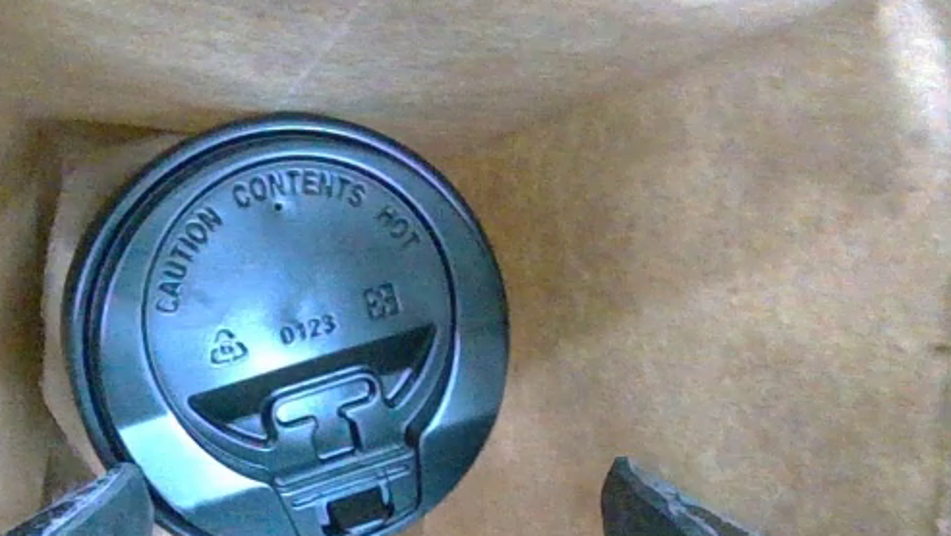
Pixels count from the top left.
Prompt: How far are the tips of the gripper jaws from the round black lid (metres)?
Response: Distance is 0.046m.

